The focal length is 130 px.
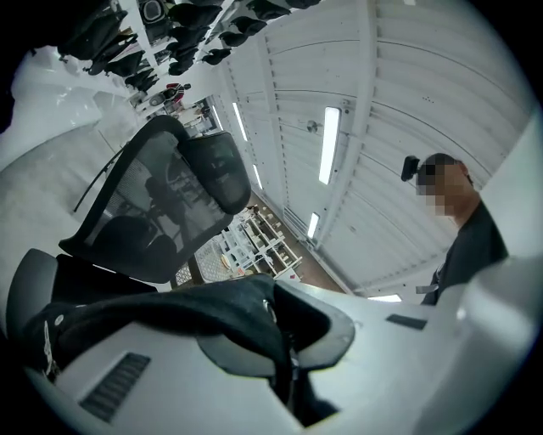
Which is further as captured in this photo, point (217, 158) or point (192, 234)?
point (192, 234)

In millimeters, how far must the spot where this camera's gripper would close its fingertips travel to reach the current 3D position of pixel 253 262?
4428

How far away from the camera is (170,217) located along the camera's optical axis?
1.290 ft

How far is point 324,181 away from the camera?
2097mm

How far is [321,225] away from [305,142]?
230.9cm

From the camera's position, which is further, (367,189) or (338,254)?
(338,254)

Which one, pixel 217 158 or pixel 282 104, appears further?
pixel 282 104

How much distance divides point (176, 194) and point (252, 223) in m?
4.80

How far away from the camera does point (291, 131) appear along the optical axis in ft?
8.20

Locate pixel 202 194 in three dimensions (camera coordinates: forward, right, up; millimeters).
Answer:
(460, -266, 96)

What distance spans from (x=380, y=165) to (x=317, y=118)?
126.5cm

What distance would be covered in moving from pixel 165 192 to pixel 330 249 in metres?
4.52

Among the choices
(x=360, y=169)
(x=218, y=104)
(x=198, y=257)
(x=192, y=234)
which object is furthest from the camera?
(x=218, y=104)

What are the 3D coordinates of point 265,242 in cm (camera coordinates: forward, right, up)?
(471.8, -21.6, -88.2)

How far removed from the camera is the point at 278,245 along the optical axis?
4557 mm

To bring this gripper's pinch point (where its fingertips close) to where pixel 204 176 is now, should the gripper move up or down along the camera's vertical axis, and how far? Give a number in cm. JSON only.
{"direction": "up", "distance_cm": 20.4}

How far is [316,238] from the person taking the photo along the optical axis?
14.095 feet

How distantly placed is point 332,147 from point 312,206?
2.17 metres

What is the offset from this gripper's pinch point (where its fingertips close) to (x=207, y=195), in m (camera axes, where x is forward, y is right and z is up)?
(0.371, -0.263, 0.146)

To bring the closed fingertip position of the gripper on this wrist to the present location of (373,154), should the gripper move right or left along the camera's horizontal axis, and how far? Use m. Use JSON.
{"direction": "right", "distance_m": 1.421}

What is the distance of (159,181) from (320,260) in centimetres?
480.0

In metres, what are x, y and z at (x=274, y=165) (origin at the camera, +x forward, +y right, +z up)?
(3.922, 0.113, 1.719)

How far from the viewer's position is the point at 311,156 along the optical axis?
249.7cm

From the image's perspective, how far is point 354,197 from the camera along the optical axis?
2172mm

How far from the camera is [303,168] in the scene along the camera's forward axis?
9.785 ft

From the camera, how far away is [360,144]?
1.44 metres

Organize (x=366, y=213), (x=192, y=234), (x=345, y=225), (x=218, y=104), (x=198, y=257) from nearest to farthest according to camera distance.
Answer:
1. (x=192, y=234)
2. (x=198, y=257)
3. (x=366, y=213)
4. (x=345, y=225)
5. (x=218, y=104)
